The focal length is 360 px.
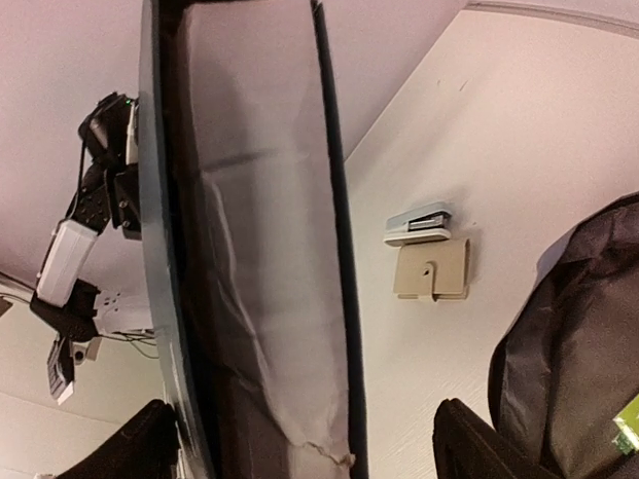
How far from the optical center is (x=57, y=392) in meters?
0.629

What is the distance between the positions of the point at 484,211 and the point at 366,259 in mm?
206

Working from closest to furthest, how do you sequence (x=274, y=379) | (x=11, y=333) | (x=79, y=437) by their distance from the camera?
(x=274, y=379) → (x=11, y=333) → (x=79, y=437)

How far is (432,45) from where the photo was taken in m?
0.655

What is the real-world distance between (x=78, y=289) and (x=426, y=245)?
0.554m

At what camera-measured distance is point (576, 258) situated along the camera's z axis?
261 mm

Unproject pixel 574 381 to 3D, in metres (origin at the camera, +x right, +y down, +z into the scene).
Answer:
(0.237, 0.131, 0.252)

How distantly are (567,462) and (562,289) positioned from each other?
16.7 centimetres

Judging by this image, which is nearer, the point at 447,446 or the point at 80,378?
the point at 447,446

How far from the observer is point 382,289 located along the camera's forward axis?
1.692ft

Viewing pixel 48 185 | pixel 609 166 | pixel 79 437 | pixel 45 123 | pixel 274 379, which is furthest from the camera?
pixel 79 437

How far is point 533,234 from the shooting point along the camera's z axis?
364mm

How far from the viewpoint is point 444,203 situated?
486mm

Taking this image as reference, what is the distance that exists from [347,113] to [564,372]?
592 millimetres

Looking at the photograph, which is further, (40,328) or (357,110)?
(40,328)

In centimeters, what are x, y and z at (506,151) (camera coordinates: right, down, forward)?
(25.7, -12.1, 43.1)

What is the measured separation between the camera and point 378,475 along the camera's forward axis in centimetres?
38.6

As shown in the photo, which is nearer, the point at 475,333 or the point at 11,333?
the point at 475,333

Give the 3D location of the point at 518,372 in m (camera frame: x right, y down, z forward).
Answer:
(0.180, 0.120, 0.271)

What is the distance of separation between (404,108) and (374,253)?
0.962ft

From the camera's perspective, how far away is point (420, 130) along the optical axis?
0.581 m

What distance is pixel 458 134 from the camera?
510 millimetres

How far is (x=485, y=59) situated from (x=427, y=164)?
22.8cm
